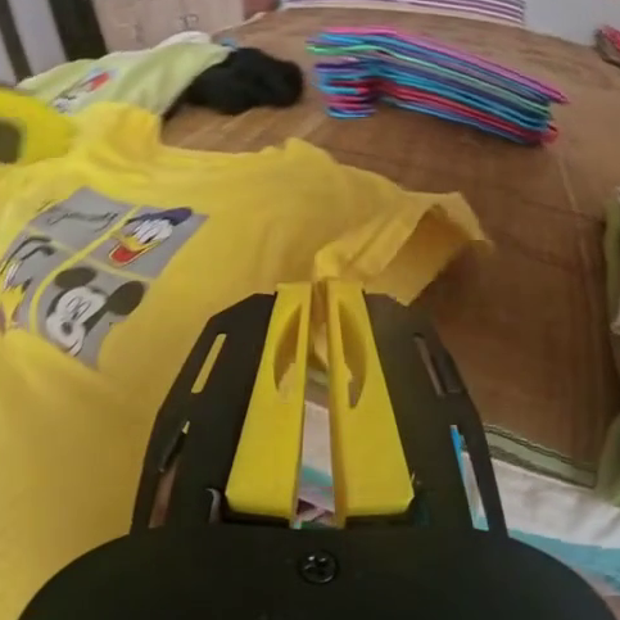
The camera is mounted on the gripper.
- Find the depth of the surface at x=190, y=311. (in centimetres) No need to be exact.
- 30 centimetres, roughly.
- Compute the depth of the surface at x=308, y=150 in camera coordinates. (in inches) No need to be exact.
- Close to 18 inches.
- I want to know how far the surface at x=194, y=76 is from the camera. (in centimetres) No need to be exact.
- 61 centimetres.
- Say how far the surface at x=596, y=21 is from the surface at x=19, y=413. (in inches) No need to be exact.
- Close to 110 inches.
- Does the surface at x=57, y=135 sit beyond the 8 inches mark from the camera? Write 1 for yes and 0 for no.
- 1
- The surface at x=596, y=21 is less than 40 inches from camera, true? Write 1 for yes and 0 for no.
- 0
